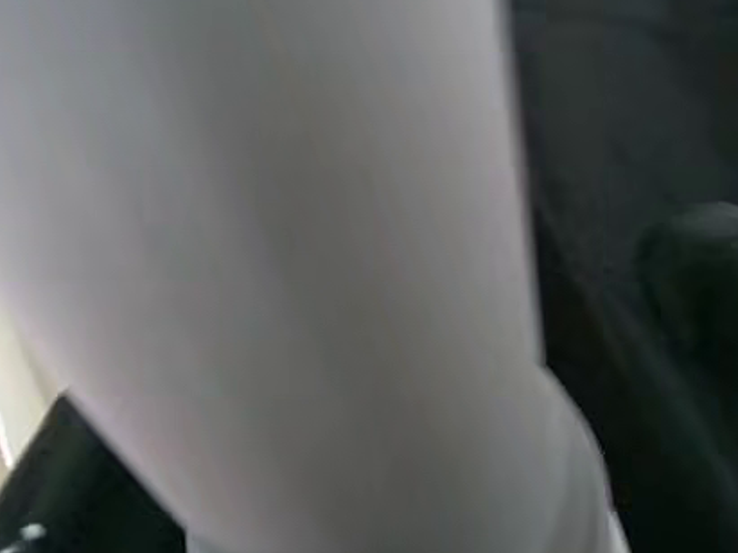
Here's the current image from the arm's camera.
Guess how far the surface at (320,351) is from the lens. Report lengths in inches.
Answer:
2.5 inches
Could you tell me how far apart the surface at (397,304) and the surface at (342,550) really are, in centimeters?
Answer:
2.3 centimeters
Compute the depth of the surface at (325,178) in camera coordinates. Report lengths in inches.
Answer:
2.3 inches
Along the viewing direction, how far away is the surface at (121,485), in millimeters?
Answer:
69 millimeters
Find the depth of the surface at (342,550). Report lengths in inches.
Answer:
2.6 inches
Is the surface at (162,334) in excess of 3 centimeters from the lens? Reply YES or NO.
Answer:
YES
